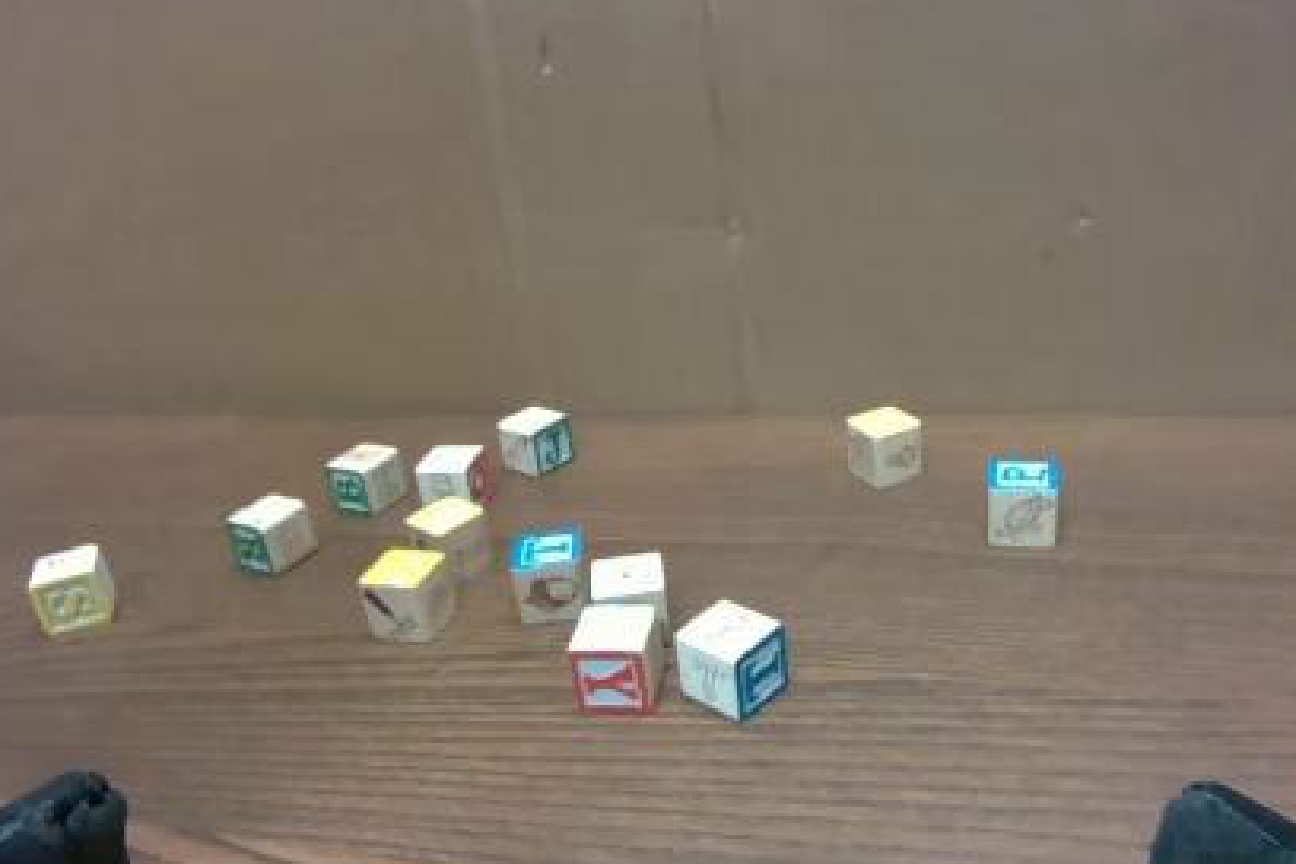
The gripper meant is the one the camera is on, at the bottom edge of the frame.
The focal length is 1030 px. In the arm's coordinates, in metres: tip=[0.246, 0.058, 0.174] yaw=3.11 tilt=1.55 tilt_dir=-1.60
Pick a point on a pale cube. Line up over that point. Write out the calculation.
Pale cube: pixel (732, 636)
Spot straight below the gripper: below the picture
Error right in the picture ≈ 0.006 m
Error up in the picture ≈ 0.251 m
Picture right, in the arm's axes = (cos(yaw), sin(yaw)) = (cos(3.11), sin(3.11)) = (-1.000, 0.032)
Picture up, in the arm's axes = (-sin(yaw), cos(yaw)) = (-0.032, -1.000)
Move = error right × picture right + error up × picture up = 0.006 × (-1.000, 0.032) + 0.251 × (-0.032, -1.000) = (-0.014, -0.251) m
New position = tip + move = (0.246, 0.058) + (-0.014, -0.251) = (0.232, -0.193) m
Distance to move = √((-0.014)² + (-0.251)²) = 0.251 m
Lined up before moving (within 0.02 m)? 0.251 ≥ 0.02, so no
